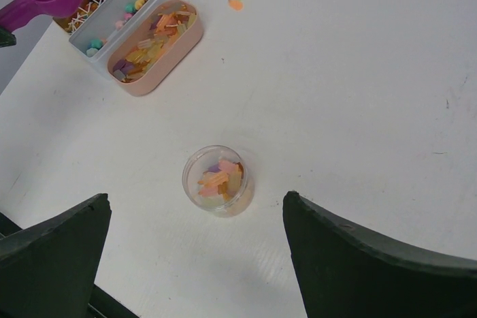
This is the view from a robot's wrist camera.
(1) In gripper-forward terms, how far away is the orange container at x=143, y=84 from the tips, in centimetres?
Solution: I'd say 34.1 cm.
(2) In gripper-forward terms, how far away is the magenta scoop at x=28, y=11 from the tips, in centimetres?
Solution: I'd say 30.0 cm.
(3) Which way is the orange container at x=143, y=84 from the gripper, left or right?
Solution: Going by the photo, left.
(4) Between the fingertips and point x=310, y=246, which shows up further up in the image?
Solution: The fingertips are further up in the image.
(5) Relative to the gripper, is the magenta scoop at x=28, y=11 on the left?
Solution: yes
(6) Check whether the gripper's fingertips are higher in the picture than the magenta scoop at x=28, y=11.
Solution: No.
